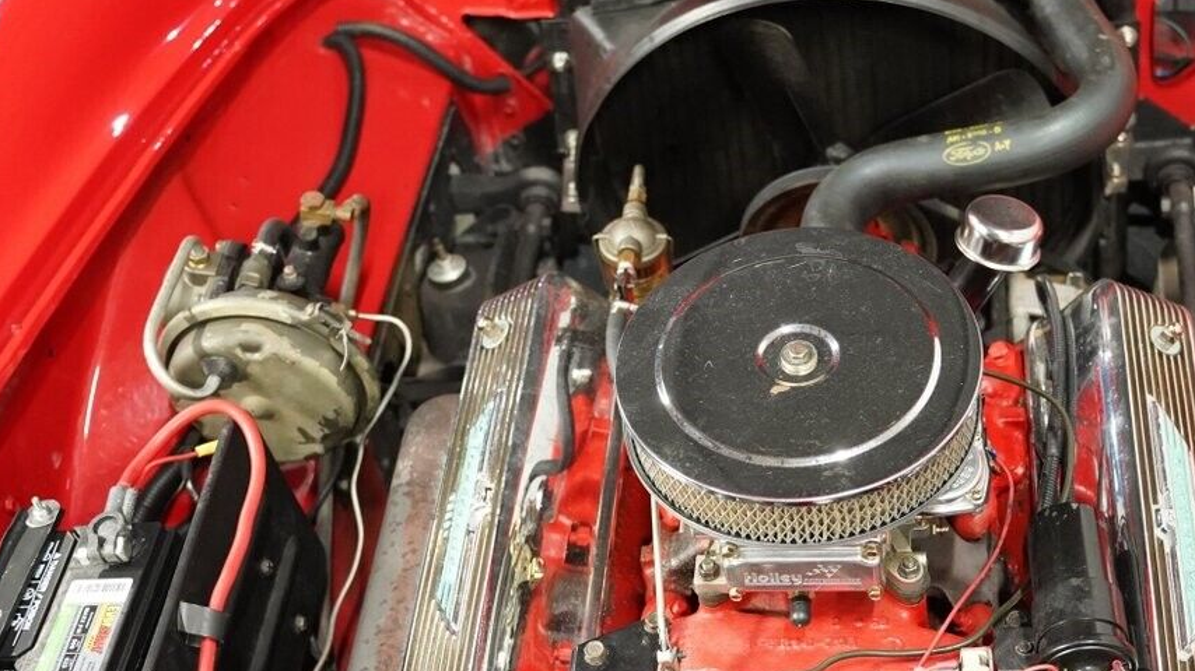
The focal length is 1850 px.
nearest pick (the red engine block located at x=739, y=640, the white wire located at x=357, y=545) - the red engine block
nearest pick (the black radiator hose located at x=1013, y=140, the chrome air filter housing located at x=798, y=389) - the chrome air filter housing
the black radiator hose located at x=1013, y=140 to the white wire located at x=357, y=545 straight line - 0.63 m
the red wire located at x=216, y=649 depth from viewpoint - 1.28 m
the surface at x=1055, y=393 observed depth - 1.37 m
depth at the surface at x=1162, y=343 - 1.40 m
